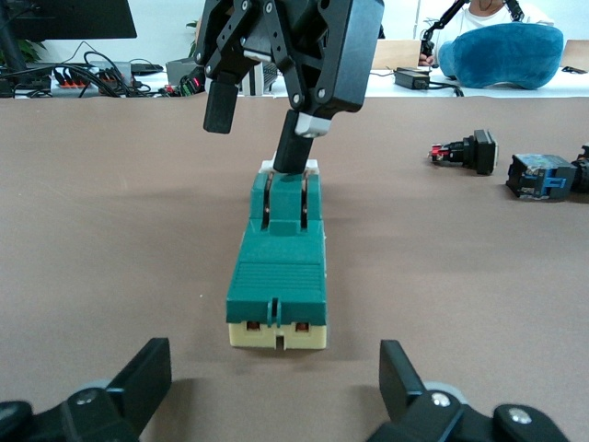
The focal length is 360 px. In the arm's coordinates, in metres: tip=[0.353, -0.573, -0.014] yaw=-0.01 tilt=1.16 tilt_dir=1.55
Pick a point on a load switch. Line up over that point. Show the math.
Load switch: pixel (277, 268)
Going straight down, the gripper lands at: (275, 359)
Gap right in the picture: about 0.001 m
Gap up in the picture: about 0.022 m
Picture right, in the arm's axes = (cos(yaw), sin(yaw)) = (cos(-0.01), sin(-0.01)) = (1.000, -0.010)
Picture up, in the arm's axes = (-sin(yaw), cos(yaw)) = (0.010, 1.000)
Move = gap right * picture right + gap up * picture up = 0.001 * (1.000, -0.010) + 0.022 * (0.010, 1.000) = (0.001, 0.022) m
Goal = tip + move = (0.353, -0.573) + (0.001, 0.022) = (0.354, -0.551) m
Distance to move = sqrt(0.001^2 + 0.022^2) = 0.022 m
Lined up before moving (within 0.02 m)? 0.022 >= 0.02, so no
